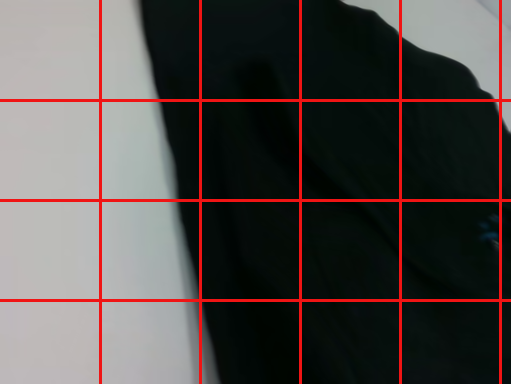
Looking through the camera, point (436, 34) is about 680 millimetres away.
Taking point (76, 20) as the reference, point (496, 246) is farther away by 154 millimetres.
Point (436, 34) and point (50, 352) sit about 672 millimetres from each other.
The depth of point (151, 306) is 190 millimetres.
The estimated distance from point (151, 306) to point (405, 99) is 362 millimetres.
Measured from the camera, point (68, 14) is 250 millimetres away.
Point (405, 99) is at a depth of 469 millimetres.
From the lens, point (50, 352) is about 158 millimetres away.
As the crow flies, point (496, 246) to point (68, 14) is 361 millimetres.
